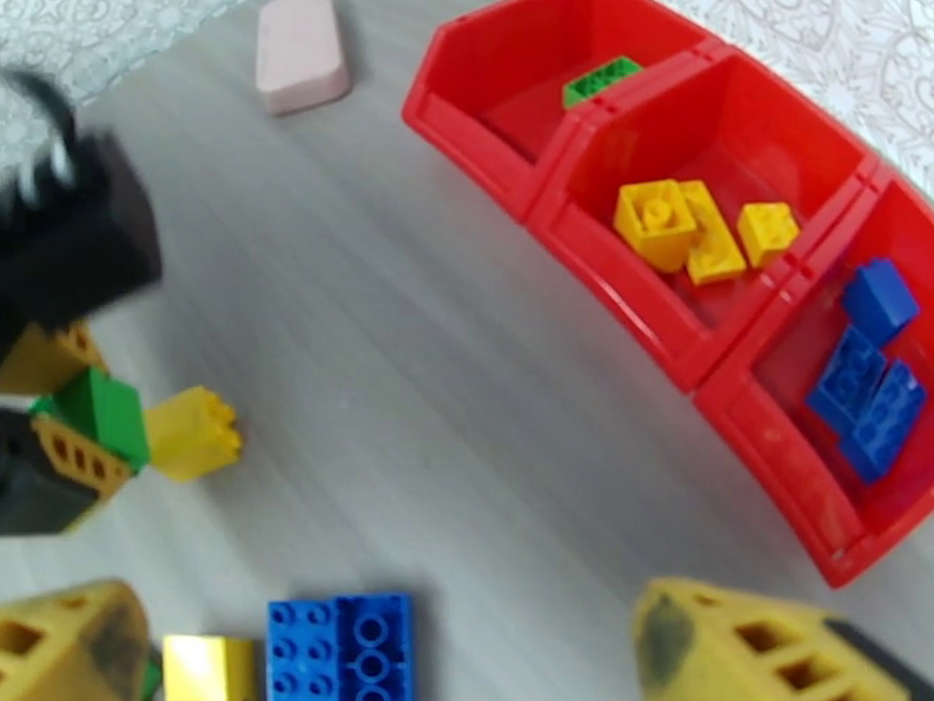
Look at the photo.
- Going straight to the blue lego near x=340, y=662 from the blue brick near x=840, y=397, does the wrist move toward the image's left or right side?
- Left.
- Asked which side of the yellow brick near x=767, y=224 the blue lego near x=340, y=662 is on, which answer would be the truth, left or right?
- Left.
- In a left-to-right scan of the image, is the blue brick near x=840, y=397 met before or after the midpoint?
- After.
